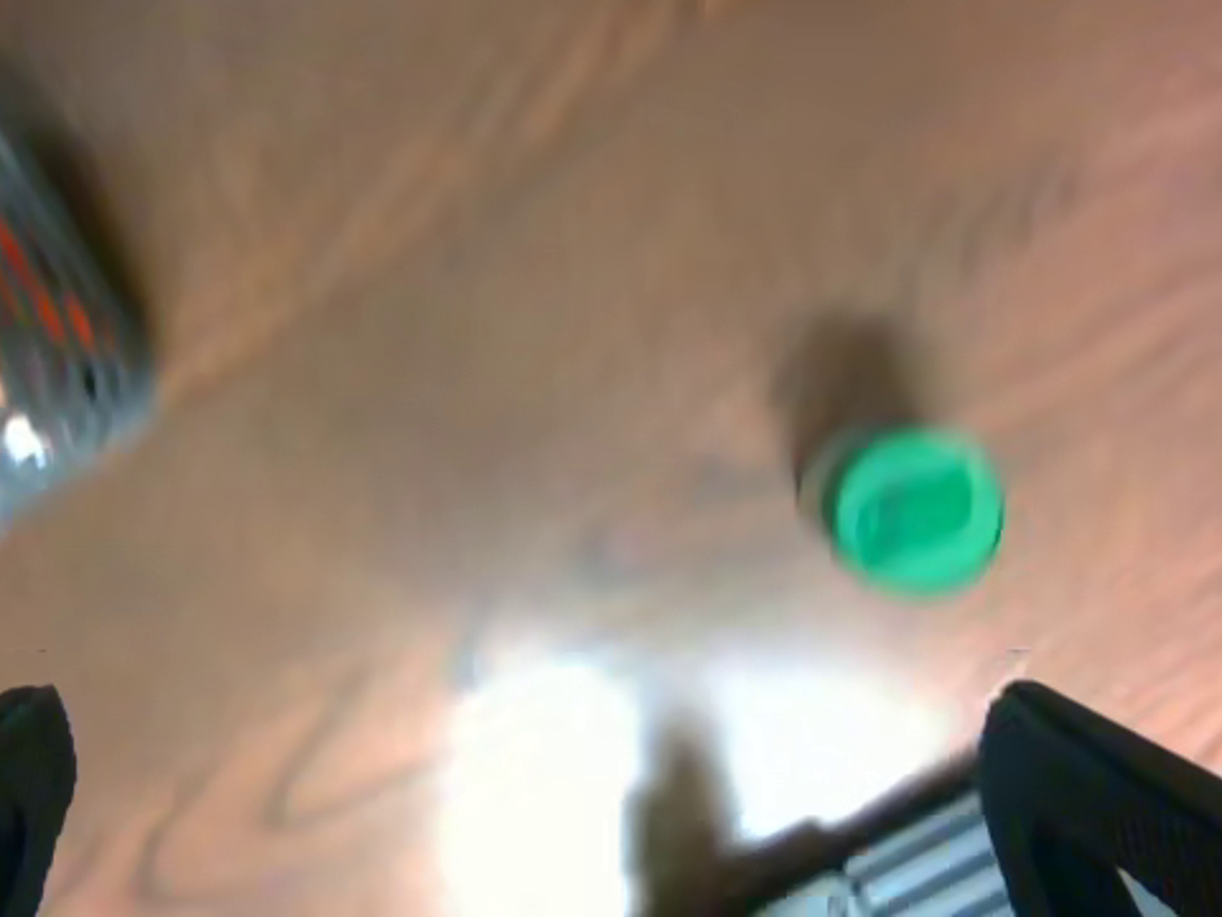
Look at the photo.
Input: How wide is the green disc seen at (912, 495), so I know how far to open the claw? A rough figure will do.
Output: Roughly 7 cm.
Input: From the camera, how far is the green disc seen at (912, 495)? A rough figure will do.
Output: Roughly 33 cm.
